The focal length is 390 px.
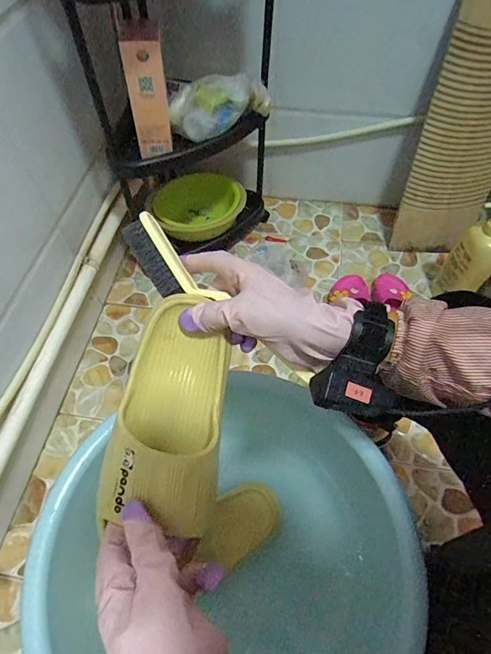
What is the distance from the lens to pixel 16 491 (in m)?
0.783

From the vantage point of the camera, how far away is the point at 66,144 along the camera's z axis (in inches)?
29.74

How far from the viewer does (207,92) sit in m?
0.729

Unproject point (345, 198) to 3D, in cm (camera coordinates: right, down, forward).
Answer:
(28.8, -37.0, 113.1)

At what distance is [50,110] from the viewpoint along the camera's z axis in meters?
0.703

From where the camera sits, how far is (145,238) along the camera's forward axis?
14.67 inches

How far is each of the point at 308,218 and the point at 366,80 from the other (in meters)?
0.389

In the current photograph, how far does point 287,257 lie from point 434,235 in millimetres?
379

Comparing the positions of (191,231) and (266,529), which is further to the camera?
(191,231)

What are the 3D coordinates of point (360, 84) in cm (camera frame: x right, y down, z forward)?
(31.3, -66.4, 107.3)

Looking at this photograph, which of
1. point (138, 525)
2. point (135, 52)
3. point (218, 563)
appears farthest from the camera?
point (135, 52)

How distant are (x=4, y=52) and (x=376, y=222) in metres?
0.905

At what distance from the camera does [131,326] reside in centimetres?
97.2

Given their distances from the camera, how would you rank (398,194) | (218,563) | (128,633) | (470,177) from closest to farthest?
(128,633) < (218,563) < (470,177) < (398,194)

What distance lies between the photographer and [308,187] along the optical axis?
3.681 ft

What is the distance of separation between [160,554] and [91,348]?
757 millimetres

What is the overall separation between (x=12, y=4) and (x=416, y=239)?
94.7 centimetres

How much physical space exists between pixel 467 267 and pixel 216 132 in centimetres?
57.9

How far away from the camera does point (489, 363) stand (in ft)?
1.062

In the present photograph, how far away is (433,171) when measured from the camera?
93.9 centimetres

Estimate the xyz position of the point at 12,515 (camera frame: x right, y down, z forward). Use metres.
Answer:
(-0.451, 0.365, 0.761)

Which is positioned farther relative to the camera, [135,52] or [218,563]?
[135,52]

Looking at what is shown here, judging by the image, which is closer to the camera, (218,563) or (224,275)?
(224,275)
